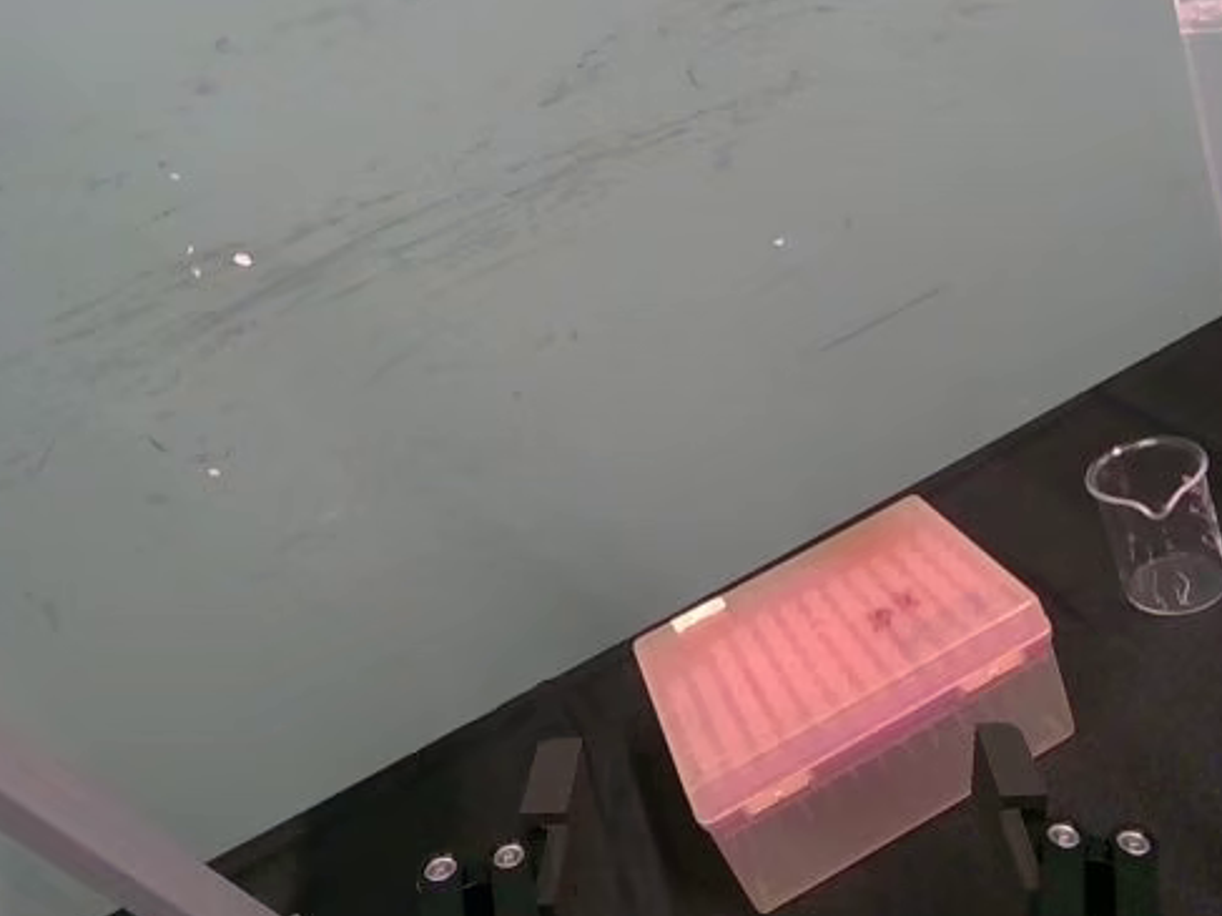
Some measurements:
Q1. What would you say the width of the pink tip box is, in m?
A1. 0.115 meters

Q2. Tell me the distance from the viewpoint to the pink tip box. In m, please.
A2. 0.296 meters

